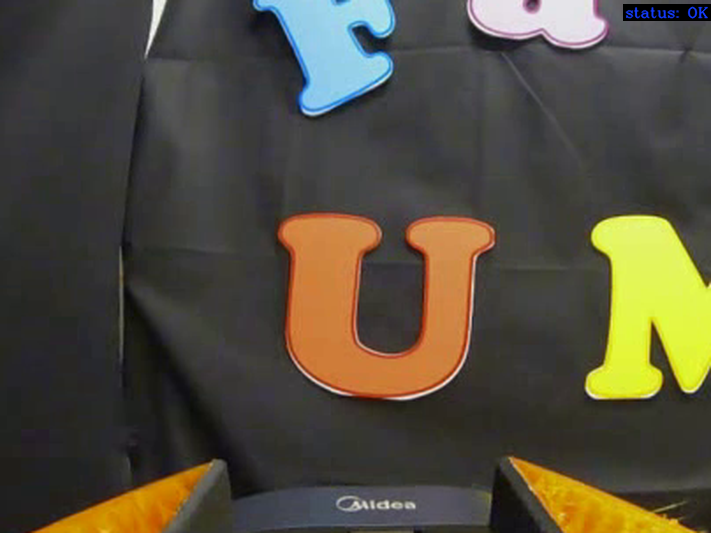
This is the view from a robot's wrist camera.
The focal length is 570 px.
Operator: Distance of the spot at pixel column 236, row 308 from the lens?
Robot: 33.4 inches
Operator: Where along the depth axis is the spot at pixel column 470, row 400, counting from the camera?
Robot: 30.3 inches
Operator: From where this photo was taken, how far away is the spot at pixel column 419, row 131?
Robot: 32.7 inches
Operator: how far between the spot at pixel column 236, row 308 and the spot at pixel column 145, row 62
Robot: 21.0 inches
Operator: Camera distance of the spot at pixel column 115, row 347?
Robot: 33.5 inches
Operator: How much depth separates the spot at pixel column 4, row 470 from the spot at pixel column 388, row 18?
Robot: 7.2 inches
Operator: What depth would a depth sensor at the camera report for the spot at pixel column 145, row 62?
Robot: 35.6 inches
